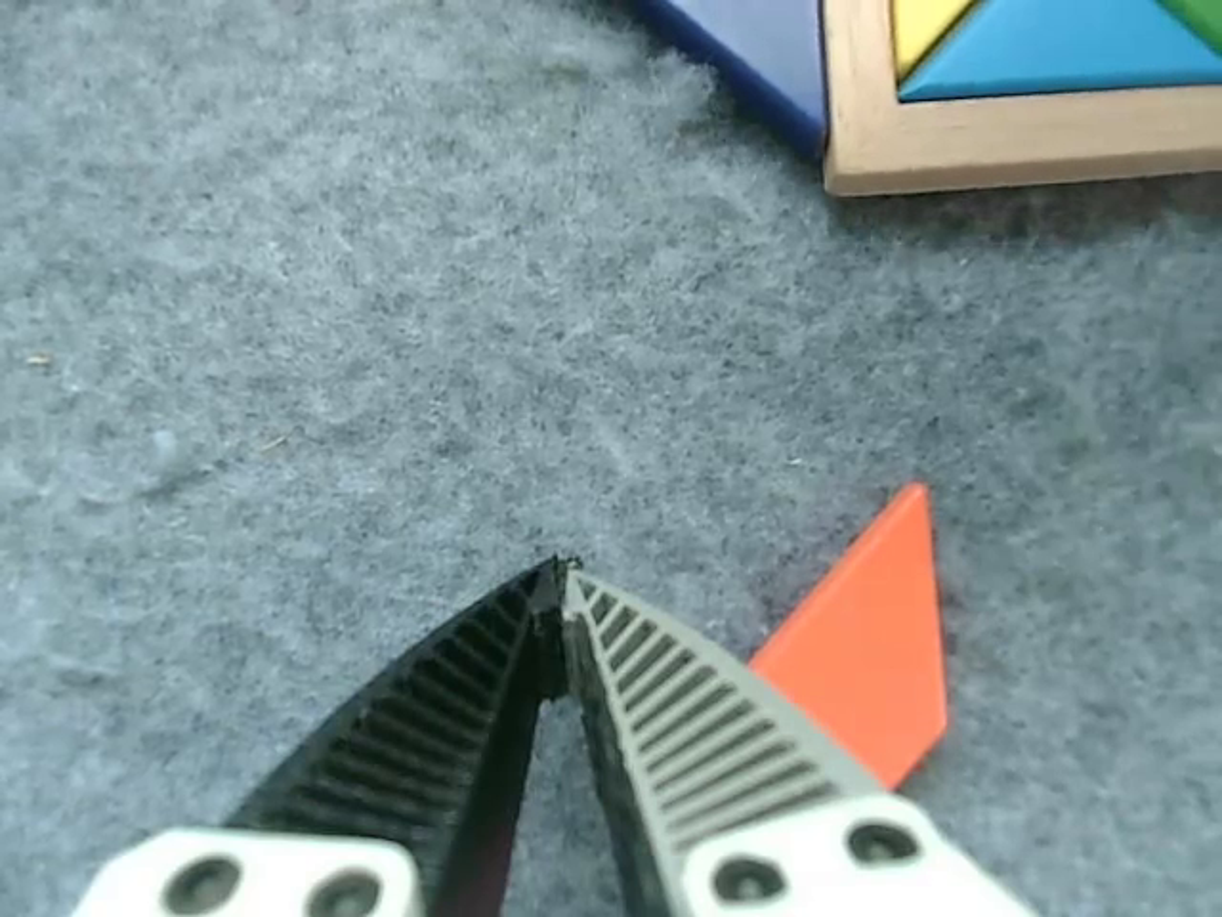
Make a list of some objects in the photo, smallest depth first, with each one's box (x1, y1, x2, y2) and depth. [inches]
orange tangram piece: [750, 483, 947, 789]; 4.7 in
light blue tangram piece: [899, 0, 1222, 101]; 4.9 in
dark blue tangram piece: [636, 0, 827, 157]; 5.0 in

